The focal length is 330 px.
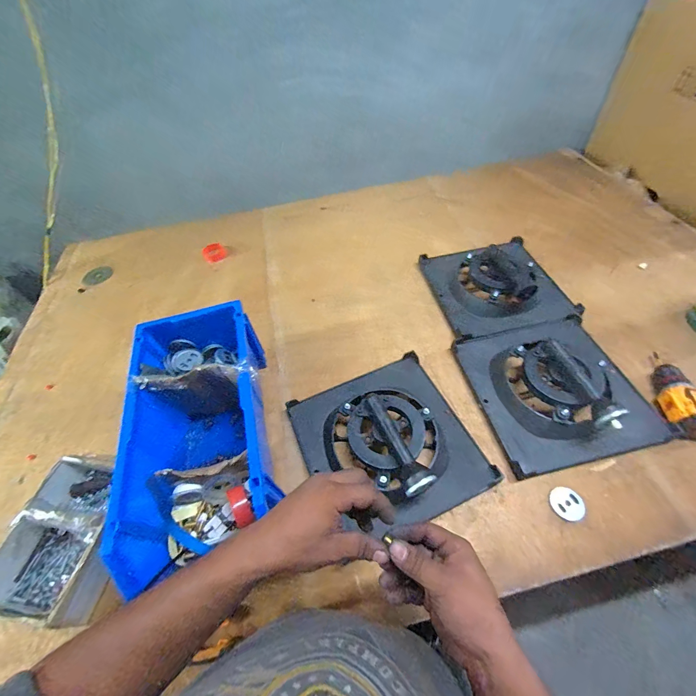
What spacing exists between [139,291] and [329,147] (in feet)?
2.429

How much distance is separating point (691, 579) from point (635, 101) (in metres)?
1.598

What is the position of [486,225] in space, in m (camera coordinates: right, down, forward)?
(0.432, -0.383, 1.015)

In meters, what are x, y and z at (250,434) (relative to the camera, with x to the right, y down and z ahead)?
(-0.141, 0.125, 0.467)

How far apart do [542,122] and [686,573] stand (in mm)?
1664

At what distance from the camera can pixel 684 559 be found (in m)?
1.117

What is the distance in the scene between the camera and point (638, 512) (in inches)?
20.41

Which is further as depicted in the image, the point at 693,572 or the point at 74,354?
the point at 693,572

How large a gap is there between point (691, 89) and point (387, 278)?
40.72 inches

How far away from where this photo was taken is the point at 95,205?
87.3cm

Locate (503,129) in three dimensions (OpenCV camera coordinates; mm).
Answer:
(573, -804, 1195)

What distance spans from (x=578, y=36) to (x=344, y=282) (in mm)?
1135

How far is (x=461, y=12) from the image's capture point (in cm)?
96.7

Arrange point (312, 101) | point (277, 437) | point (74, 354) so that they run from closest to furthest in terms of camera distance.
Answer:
point (277, 437), point (74, 354), point (312, 101)

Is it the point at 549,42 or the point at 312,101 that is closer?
the point at 312,101

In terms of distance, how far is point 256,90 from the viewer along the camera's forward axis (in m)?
0.888

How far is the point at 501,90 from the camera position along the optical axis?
112.4 cm

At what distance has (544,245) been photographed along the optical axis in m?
0.924

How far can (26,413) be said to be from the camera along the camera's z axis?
2.207 feet

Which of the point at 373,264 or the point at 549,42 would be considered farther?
the point at 549,42

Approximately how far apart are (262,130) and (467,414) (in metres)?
0.955

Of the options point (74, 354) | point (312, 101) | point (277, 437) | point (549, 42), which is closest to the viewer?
point (277, 437)

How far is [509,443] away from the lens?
0.583m
